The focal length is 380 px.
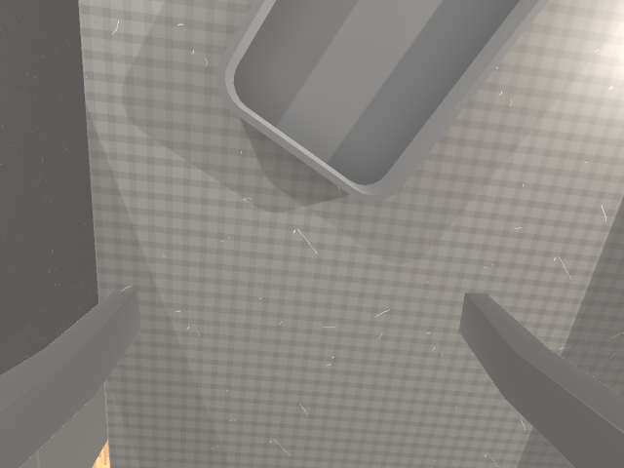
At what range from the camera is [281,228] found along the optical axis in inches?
16.29

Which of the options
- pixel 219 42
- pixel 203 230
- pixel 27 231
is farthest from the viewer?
pixel 27 231

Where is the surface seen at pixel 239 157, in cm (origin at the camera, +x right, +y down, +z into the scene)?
(-7.3, -7.7, 38.8)

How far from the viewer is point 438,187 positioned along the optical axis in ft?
1.326

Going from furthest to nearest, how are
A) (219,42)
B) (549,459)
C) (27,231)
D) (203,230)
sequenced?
1. (27,231)
2. (549,459)
3. (203,230)
4. (219,42)

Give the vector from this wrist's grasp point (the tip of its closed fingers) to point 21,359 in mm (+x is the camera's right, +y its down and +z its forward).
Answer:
(-503, 197, 564)

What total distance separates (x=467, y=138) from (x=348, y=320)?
0.781ft

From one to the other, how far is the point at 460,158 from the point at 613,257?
8.74 inches

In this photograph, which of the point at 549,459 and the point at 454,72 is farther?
the point at 549,459

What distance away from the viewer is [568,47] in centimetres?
36.3

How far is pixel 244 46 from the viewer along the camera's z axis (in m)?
0.334

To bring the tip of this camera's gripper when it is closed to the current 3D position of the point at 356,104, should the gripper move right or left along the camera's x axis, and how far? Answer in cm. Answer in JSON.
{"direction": "right", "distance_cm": 4.6}

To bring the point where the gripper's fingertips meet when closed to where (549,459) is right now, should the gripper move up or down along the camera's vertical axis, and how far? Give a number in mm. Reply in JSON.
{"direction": "down", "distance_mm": 295}

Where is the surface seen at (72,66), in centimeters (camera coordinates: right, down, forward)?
(-45.4, -31.7, 72.8)

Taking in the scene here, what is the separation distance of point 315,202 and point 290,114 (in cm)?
9.2

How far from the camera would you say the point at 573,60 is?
1.205 feet

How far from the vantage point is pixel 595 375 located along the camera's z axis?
49.2 cm

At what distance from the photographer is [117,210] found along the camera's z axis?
0.402 metres

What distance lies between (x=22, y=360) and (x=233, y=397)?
0.448 m

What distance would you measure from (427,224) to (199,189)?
0.246 meters

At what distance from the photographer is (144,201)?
400mm

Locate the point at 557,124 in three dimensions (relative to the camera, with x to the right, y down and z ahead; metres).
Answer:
(0.247, -0.110, 0.386)

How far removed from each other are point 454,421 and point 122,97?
55.0cm

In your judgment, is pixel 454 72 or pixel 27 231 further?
pixel 27 231

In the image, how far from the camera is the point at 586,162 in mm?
400

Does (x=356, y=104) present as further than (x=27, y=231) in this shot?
No

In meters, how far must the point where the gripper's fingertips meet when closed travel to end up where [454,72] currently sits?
0.342
